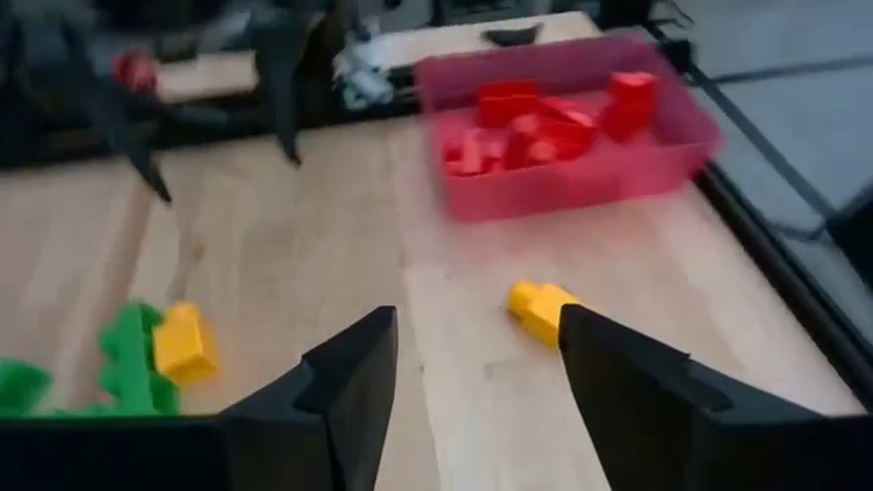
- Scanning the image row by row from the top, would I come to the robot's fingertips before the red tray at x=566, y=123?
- no
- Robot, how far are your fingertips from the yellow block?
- 23.0 cm
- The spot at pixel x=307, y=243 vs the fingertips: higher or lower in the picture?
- higher
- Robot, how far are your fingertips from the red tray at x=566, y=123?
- 40.1 cm
